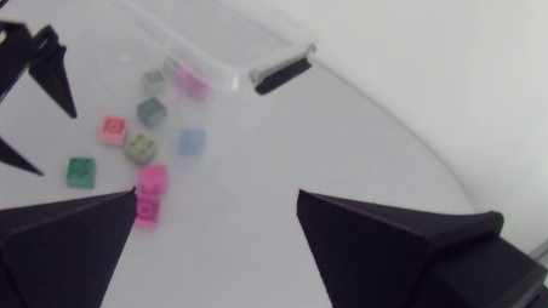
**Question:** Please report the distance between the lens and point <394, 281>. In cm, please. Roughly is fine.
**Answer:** 6 centimeters

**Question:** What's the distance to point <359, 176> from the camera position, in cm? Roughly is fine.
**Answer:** 46 centimeters

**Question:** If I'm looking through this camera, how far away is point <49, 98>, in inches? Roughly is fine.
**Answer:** 12 inches

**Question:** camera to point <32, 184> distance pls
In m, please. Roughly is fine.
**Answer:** 0.23 meters

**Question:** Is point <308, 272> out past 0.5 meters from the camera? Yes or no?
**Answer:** No

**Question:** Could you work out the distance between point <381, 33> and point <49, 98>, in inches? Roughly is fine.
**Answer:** 26 inches

